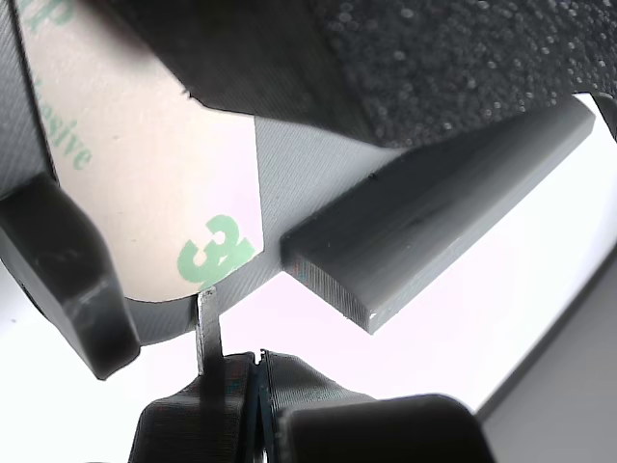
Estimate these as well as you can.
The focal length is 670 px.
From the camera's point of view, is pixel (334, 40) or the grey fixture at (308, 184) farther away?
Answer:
The grey fixture at (308, 184) is deeper.
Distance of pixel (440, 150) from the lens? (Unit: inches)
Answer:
About 5.3 inches from the camera.
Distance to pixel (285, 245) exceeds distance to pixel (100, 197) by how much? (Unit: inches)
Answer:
Something like 1.4 inches.
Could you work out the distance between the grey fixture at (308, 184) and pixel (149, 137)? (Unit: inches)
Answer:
It's about 1.5 inches.
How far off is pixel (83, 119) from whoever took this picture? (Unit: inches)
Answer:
2.8 inches from the camera.
